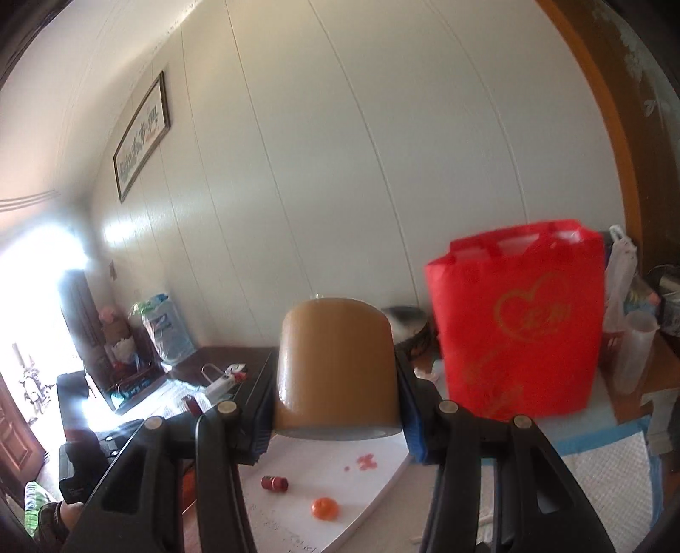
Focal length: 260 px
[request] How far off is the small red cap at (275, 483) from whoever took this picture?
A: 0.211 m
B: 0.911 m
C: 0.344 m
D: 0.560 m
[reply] C: 0.344 m
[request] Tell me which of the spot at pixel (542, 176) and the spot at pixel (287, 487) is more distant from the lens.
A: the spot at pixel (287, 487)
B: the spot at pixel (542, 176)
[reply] B: the spot at pixel (542, 176)
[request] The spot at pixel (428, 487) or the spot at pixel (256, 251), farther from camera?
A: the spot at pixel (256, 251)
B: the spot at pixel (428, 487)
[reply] A: the spot at pixel (256, 251)
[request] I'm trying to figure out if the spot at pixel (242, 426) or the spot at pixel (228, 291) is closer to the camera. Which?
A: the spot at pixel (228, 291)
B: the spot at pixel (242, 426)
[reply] B: the spot at pixel (242, 426)
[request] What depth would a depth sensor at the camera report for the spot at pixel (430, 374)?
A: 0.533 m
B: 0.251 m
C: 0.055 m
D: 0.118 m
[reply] A: 0.533 m
